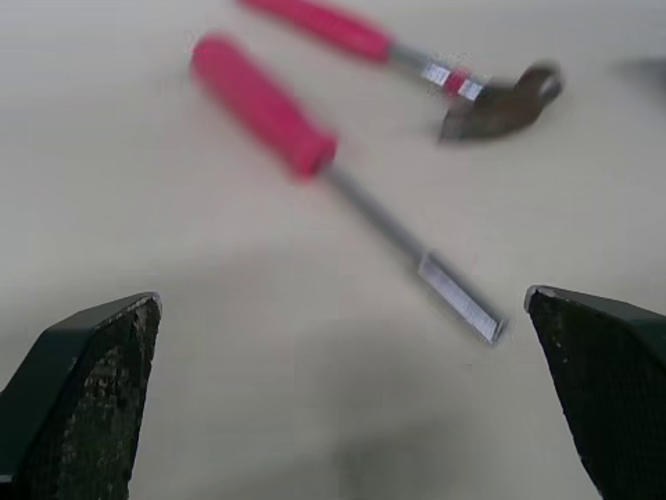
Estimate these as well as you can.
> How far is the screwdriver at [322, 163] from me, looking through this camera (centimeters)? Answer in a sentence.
Relative to the camera, the screwdriver at [322, 163] sits at a depth of 19.0 cm.
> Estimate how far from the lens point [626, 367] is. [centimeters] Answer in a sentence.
By my estimate, point [626, 367] is 7.7 cm from the camera.
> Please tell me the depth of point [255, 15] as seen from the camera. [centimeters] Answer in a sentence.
The distance between the lens and point [255, 15] is 26.5 cm.
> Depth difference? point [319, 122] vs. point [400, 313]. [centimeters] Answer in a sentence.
How much farther point [319, 122] is than point [400, 313] from the camera: 5.8 cm.
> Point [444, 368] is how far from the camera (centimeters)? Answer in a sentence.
In camera coordinates, point [444, 368] has a depth of 14.1 cm.
